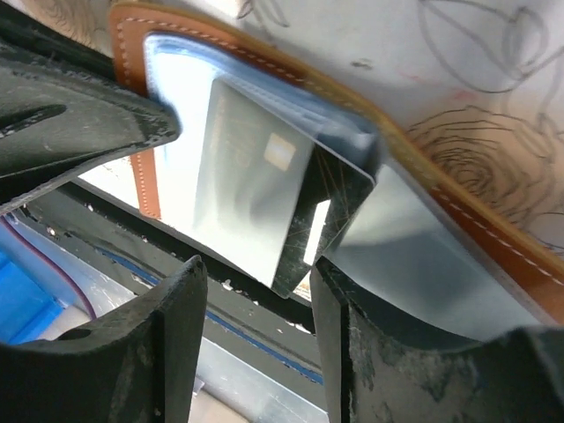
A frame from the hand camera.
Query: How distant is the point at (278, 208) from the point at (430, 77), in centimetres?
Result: 6.2 centimetres
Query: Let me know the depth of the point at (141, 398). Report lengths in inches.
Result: 2.7 inches
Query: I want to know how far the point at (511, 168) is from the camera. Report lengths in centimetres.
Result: 9.3 centimetres
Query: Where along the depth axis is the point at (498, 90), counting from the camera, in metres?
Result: 0.082 metres
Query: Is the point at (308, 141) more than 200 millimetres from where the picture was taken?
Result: nope
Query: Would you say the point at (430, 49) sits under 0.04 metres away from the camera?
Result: nope
